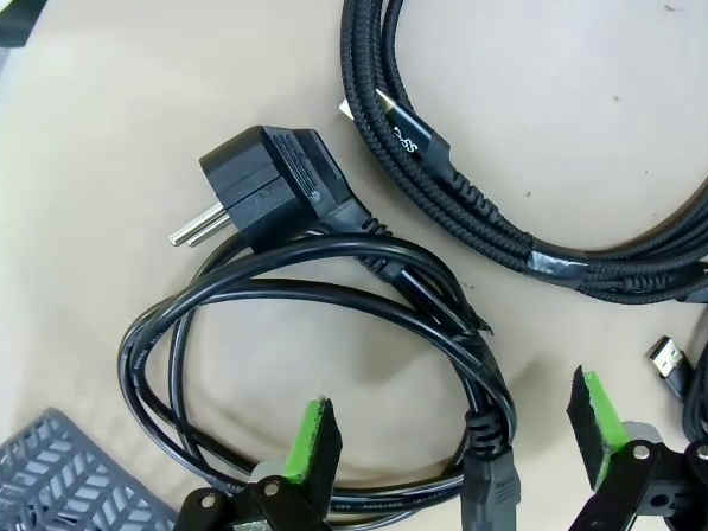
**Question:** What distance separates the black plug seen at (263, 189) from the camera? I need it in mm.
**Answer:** 115 mm

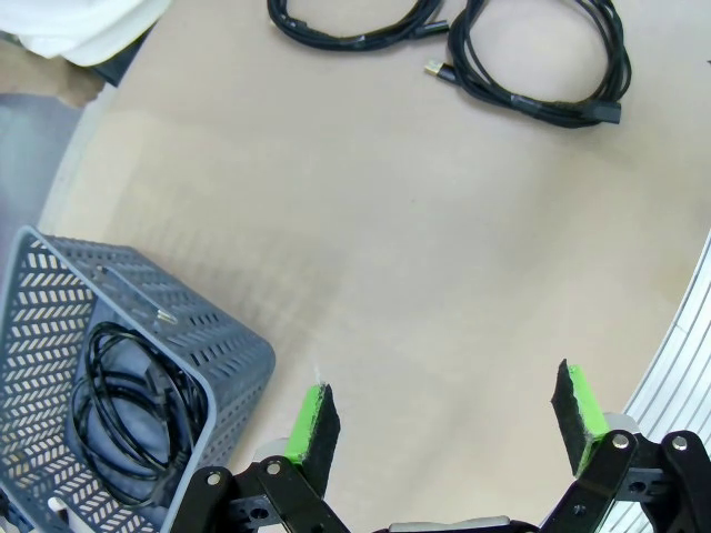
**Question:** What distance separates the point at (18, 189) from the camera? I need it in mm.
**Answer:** 1500 mm

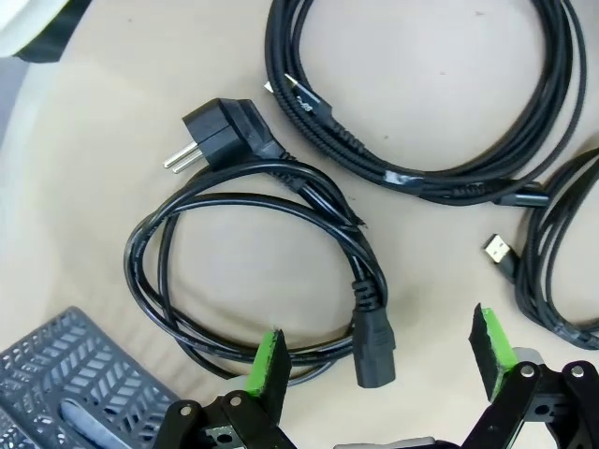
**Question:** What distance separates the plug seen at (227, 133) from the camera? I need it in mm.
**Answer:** 150 mm

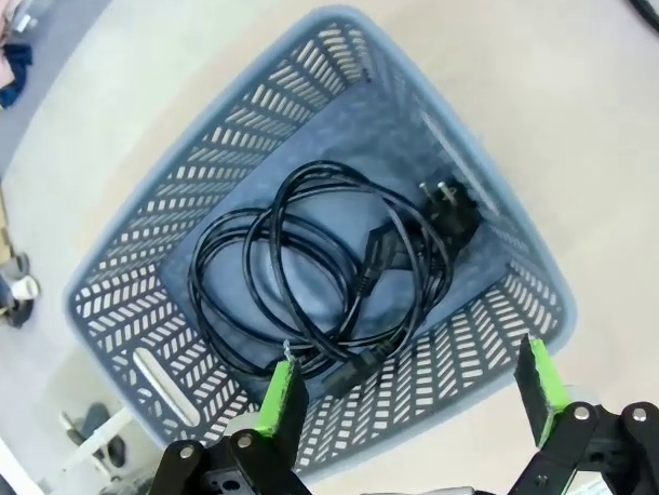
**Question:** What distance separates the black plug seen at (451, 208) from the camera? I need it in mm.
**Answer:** 268 mm

